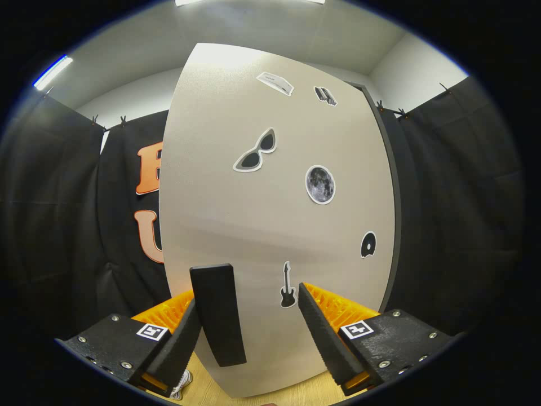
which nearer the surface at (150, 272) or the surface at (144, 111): surface at (150, 272)
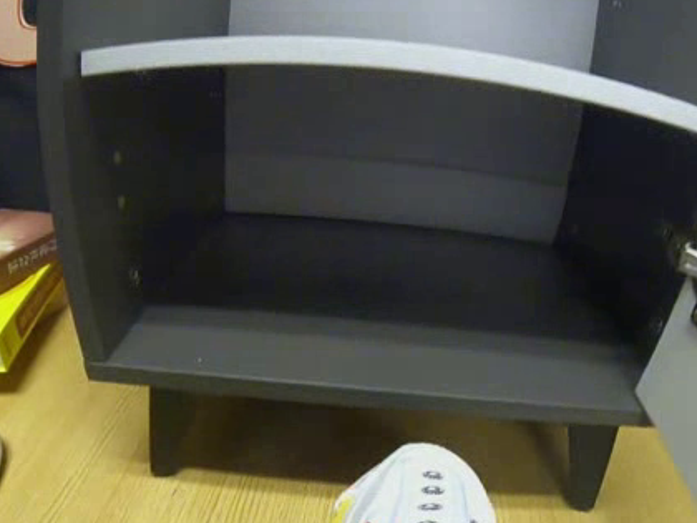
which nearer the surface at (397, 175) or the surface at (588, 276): surface at (588, 276)
